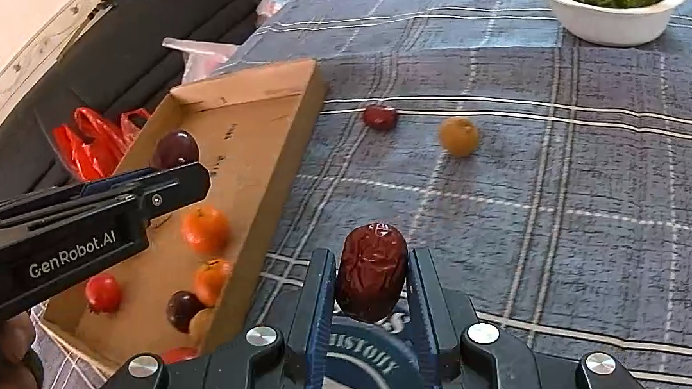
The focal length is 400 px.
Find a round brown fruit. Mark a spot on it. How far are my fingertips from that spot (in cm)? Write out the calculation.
Where the fingertips would meet: pixel (370, 268), depth ≈ 12.9 cm
Round brown fruit: pixel (373, 260), depth ≈ 11.5 cm
Forward = object depth − fingertip depth = 11.5 − 12.9 = -1.4 cm
Right of the fingertips ≈ 0.1 cm
Down from the fingertips ≈ -0.6 cm
Straight-line distance = √(forward² + right² + down²) = √((-1.4)² + 0.1² + (-0.6)²) = 1.5 cm
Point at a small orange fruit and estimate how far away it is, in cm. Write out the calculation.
Location: (458, 136)
Edge pixels: (444, 121), (473, 150)
Size in pixels = √((473 − 444)² + (150 − 121)²) = 41 px
Physical size ≈ 2.7 cm
Depth = focal length × physical size / size in pixels = 400 × 2.7 / 41 = 26.3 cm
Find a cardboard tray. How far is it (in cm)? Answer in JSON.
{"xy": [252, 121], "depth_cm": 37.3}
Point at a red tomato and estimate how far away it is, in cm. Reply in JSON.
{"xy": [102, 289], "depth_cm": 25.5}
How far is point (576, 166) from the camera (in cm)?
21.6
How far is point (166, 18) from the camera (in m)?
1.050
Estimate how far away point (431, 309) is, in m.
0.089
